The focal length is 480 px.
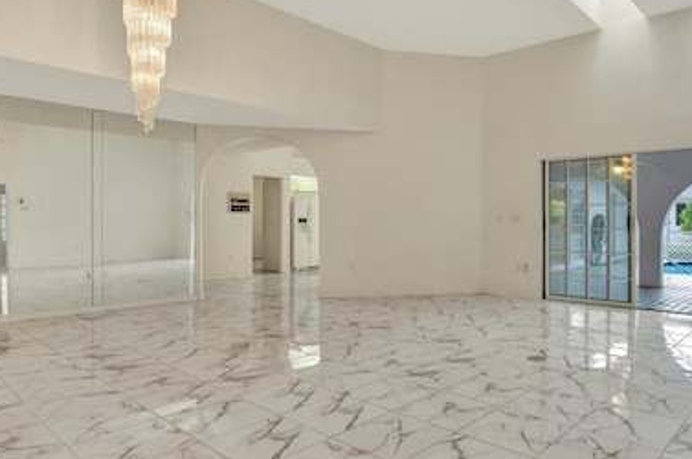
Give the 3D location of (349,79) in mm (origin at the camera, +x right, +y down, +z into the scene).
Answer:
(112, -2198, 7048)

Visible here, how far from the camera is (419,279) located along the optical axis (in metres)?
7.65

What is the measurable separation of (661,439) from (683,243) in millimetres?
17083

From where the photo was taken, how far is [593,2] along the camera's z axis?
571 cm

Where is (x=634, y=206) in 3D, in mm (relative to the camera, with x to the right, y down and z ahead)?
(4036, -318, 6044)

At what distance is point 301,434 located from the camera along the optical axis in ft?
9.12

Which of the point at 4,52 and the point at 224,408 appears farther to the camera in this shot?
the point at 4,52

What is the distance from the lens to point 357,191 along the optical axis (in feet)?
25.3

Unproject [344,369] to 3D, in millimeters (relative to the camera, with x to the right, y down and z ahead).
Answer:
(23, 1129, 3931)

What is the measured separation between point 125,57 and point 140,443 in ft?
12.4

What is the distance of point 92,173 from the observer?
731 cm

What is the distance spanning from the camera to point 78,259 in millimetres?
7281

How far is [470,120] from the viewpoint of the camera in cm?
753

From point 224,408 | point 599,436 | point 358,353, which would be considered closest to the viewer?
point 599,436

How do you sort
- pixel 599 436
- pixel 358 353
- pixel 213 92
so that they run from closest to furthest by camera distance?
pixel 599 436 < pixel 358 353 < pixel 213 92

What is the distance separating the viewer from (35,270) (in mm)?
7275

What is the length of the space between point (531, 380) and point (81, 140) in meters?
6.62

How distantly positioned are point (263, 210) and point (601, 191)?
26.9 ft

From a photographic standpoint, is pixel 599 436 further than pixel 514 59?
No

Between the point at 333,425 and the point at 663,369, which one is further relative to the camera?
the point at 663,369

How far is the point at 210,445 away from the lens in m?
2.73

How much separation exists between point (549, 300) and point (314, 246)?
7128 millimetres

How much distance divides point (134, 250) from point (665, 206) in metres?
9.60
